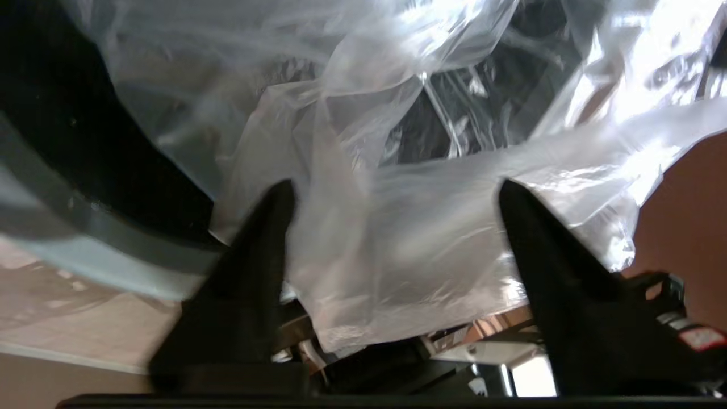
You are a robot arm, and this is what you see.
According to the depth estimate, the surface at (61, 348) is 72.9 cm from the camera.
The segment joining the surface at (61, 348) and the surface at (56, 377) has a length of 5.3 cm.
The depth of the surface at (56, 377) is 70.6 cm.
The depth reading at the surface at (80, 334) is 72.1 cm.
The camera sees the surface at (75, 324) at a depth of 68.7 cm.
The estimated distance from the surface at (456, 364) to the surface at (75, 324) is 70.3 cm.
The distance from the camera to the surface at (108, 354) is 83.1 cm.
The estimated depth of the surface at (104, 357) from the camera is 83.3 cm.
